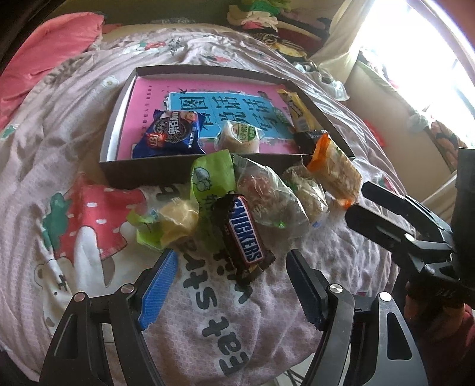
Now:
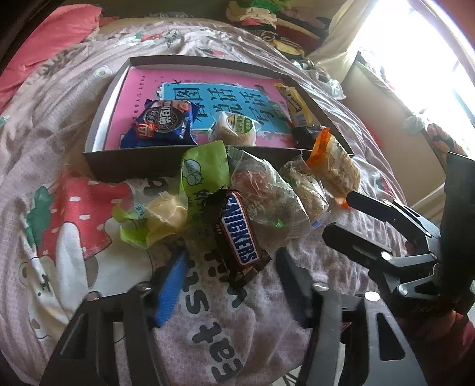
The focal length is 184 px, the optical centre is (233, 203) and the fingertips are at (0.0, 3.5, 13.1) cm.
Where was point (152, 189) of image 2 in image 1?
[164, 195]
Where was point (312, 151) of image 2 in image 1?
[312, 156]
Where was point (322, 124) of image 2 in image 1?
[324, 128]
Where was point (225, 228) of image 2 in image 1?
[232, 229]
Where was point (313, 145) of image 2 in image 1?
[313, 150]
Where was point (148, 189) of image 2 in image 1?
[161, 195]
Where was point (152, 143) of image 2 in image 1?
[163, 153]
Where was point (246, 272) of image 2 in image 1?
[251, 270]
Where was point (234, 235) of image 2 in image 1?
[240, 235]
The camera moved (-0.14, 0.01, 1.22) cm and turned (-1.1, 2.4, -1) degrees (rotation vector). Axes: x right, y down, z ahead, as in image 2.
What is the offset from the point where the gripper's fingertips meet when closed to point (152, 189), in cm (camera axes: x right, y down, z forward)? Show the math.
In image 1: (164, 195)
Lens distortion: small
With the camera's turn undone = (164, 195) rotated by (1.1, -2.4, 1) degrees = (155, 190)
Shift in x = 155 - 152 = 3 px, too small to triangulate
Depth: about 13.2 cm
Right of the camera: about -6.3 cm
Down from the camera: about -1.0 cm
Offset = (right, down, depth) - fingertips = (-6.3, -1.0, 13.2) - (0.0, 3.5, 13.1) = (-6.3, -4.5, 0.1) cm
If I closed now, would that point be between the fingertips? no
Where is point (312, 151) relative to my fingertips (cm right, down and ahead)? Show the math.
In image 1: (312, 156)
Lens distortion: small
With the camera's turn undone = (312, 156) rotated by (1.1, -2.4, 1) degrees = (304, 154)
Shift in x = 304 - 312 = -8 px, too small to triangulate
Depth: about 16.1 cm
Right of the camera: about 7.6 cm
Down from the camera: about -5.0 cm
Offset = (right, down, depth) - fingertips = (7.6, -5.0, 16.1) - (0.0, 3.5, 13.1) = (7.6, -8.5, 3.0) cm
If I closed now, would that point be between the fingertips? no
